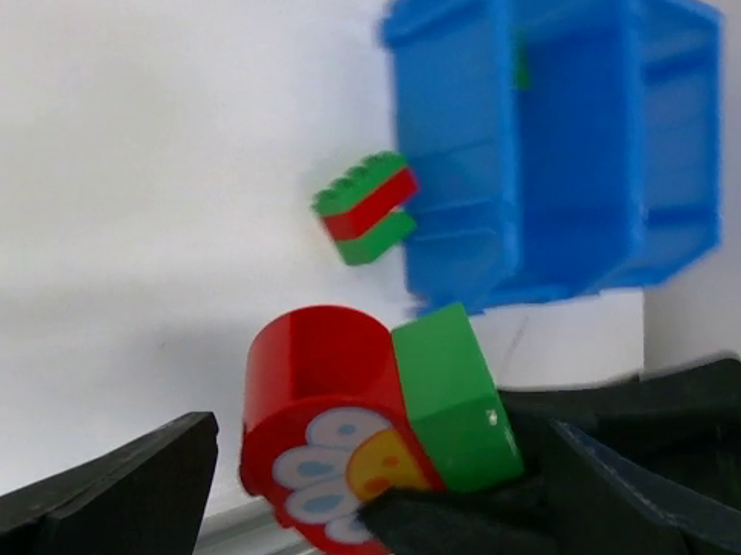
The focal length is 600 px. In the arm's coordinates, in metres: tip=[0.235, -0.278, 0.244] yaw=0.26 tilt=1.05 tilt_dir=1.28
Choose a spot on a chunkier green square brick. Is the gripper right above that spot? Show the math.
Chunkier green square brick: at (455, 410)
Going straight down, the gripper lands at: (375, 430)
Gap right in the picture ≈ -0.003 m
Gap up in the picture ≈ 0.009 m
Picture right, in the arm's axes = (cos(yaw), sin(yaw)) = (cos(0.26), sin(0.26)) = (0.966, 0.257)
Picture up, in the arm's axes = (-sin(yaw), cos(yaw)) = (-0.257, 0.966)
Move = gap right * picture right + gap up * picture up = -0.003 * (0.966, 0.257) + 0.009 * (-0.257, 0.966) = (-0.005, 0.008) m
New position = tip + move = (0.235, -0.278) + (-0.005, 0.008) = (0.230, -0.270) m
Distance to move = sqrt((-0.005)^2 + 0.008^2) = 0.009 m
Lined up (within 0.02 m)? 0.009 < 0.02, so yes
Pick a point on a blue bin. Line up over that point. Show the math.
Blue bin: at (570, 183)
Going straight down, the gripper lands at: (375, 430)
Gap right in the picture ≈ 0.329 m
Gap up in the picture ≈ 0.145 m
Picture right, in the arm's axes = (cos(yaw), sin(yaw)) = (cos(0.26), sin(0.26)) = (0.966, 0.257)
Picture up, in the arm's axes = (-sin(yaw), cos(yaw)) = (-0.257, 0.966)
Move = gap right * picture right + gap up * picture up = 0.329 * (0.966, 0.257) + 0.145 * (-0.257, 0.966) = (0.281, 0.225) m
New position = tip + move = (0.235, -0.278) + (0.281, 0.225) = (0.516, -0.053) m
Distance to move = sqrt(0.281^2 + 0.225^2) = 0.360 m
Lined up before the move (within 0.02 m)? 0.360 >= 0.02, so no
